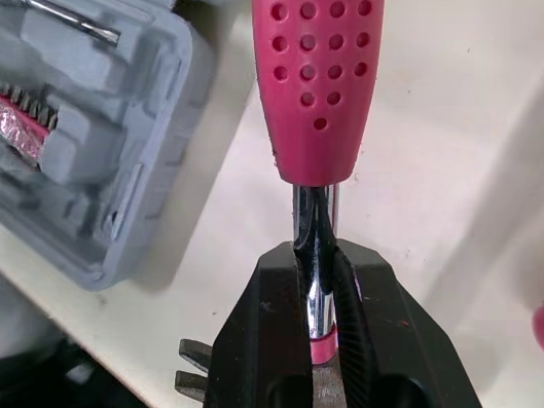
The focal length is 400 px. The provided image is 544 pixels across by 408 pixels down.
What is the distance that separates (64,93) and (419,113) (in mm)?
157

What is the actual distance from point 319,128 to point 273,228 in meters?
0.079

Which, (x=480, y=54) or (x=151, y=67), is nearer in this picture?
(x=480, y=54)

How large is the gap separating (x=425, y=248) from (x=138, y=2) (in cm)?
14.0

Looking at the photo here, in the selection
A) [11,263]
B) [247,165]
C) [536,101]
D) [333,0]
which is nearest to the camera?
[333,0]

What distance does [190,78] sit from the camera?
6.02 inches

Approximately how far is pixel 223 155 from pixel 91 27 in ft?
0.269

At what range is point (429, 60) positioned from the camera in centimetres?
12.7

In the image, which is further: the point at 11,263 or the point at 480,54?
the point at 11,263

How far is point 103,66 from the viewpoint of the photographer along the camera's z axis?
17.0cm

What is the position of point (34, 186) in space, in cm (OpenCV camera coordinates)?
(-11.6, -0.8, 19.7)

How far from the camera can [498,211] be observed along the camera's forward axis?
12.0 cm

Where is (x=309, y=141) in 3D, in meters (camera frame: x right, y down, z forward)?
(0.007, -0.012, 0.078)

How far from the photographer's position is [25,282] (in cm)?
22.3

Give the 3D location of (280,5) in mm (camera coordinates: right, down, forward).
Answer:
(1, -34, 70)

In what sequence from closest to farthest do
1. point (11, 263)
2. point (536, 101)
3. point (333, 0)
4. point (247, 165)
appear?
point (333, 0)
point (536, 101)
point (247, 165)
point (11, 263)

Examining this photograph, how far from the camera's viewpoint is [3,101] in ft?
0.663

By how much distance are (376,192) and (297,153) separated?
6.5 cm

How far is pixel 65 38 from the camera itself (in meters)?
0.180

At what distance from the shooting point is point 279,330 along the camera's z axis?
0.064 meters

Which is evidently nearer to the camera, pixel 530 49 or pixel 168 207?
pixel 530 49

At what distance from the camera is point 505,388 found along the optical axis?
0.119 metres

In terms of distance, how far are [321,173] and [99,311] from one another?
160 mm
